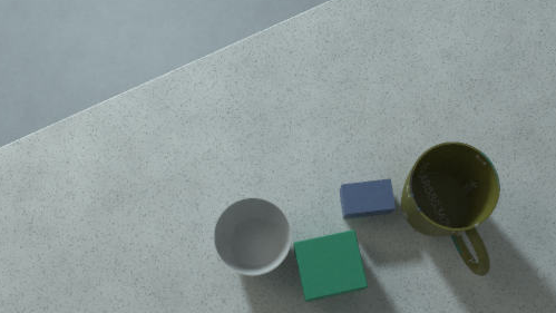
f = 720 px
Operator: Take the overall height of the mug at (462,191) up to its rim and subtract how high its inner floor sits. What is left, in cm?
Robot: 8.8 centimeters
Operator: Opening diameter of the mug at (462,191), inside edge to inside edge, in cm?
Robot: 7.4 centimeters
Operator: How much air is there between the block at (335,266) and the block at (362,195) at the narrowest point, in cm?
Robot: 1.8 centimeters
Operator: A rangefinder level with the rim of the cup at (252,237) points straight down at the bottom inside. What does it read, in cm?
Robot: 4.7 centimeters
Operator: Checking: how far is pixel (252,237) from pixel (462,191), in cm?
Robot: 21.1 centimeters
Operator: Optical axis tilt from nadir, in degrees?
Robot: 13 degrees
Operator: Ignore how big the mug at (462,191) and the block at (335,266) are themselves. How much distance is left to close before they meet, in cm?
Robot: 5.1 centimeters
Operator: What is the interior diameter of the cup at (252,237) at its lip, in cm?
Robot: 6.9 centimeters
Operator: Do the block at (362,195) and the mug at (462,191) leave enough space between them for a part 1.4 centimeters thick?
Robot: No
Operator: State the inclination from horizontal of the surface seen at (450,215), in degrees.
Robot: 0 degrees
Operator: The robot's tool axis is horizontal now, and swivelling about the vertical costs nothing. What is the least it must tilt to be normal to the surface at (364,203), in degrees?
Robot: 90 degrees
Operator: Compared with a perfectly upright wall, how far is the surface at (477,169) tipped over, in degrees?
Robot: 2 degrees
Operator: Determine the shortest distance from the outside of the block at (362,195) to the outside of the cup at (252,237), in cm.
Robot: 5.5 centimeters
